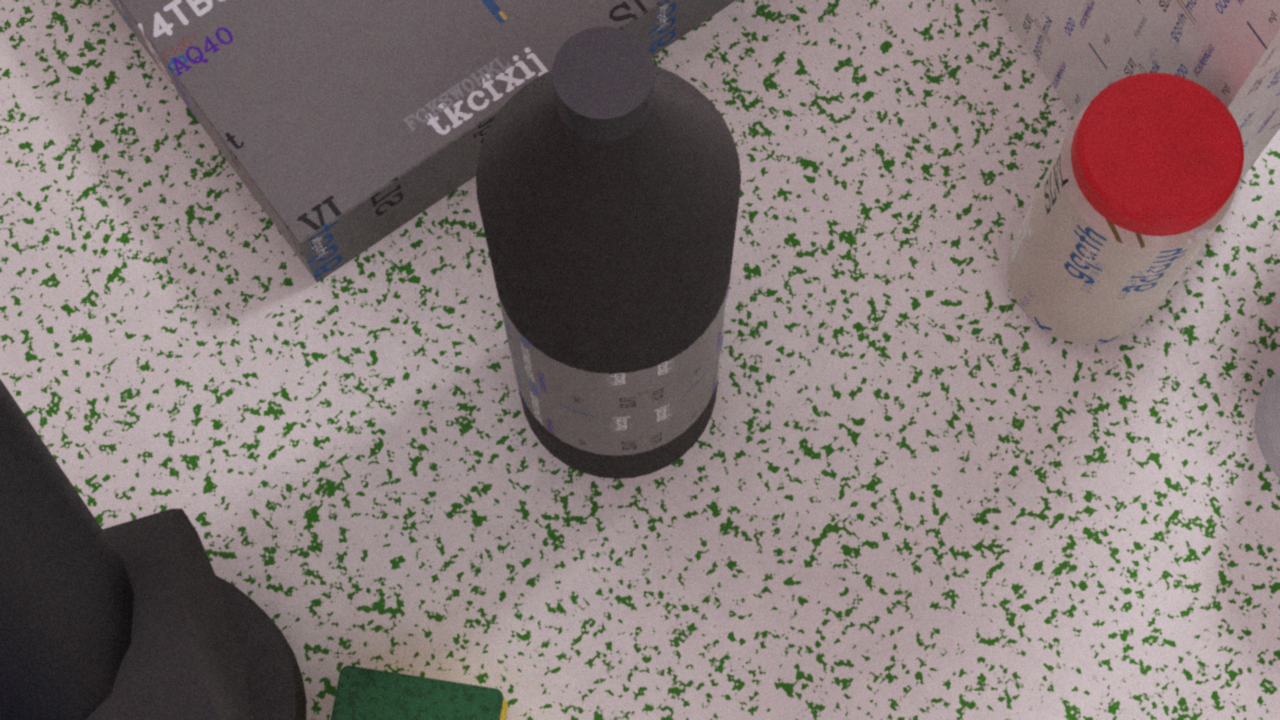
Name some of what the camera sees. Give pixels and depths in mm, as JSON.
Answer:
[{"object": "bottle", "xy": [611, 252], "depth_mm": 618}]

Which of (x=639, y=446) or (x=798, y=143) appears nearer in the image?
(x=639, y=446)

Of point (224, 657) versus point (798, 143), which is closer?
point (224, 657)

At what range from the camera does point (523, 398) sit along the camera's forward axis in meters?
0.822

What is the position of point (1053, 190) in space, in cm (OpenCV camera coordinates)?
(16.5, -6.8, 77.9)

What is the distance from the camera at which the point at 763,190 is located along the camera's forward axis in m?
0.896

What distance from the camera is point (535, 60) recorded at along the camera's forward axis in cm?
86.2

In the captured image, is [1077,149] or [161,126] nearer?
[1077,149]

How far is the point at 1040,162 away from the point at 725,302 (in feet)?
0.793

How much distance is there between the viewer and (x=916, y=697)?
82.5cm

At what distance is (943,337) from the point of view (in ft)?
2.868

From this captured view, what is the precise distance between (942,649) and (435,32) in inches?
13.74

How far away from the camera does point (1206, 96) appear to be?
0.752 metres

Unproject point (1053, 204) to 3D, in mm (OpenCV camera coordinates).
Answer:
(166, -62, 782)

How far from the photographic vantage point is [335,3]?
34.28 inches

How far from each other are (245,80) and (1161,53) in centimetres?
39.2

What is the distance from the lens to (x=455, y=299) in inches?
34.66

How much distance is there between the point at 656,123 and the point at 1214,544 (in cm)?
38.0
